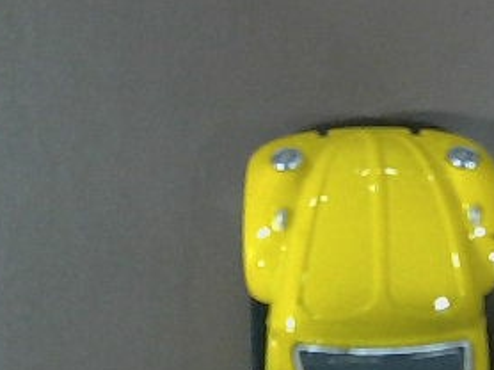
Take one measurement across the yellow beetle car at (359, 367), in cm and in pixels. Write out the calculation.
True size ~ 3.9 cm
Opposite edges: (263, 367), (489, 367)
Size in the image = 489 - 263 = 226 px
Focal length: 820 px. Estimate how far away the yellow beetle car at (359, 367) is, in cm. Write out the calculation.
Distance from the camera = focal length * true size / size in the image = 820 * 3.9 / 226 = 14.2 cm
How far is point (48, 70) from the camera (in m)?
0.166
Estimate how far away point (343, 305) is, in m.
0.137
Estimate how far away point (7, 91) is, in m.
0.167
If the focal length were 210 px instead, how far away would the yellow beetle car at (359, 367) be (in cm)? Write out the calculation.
Distance from the camera = focal length * true size / size in the image = 210 * 3.9 / 226 = 3.6 cm
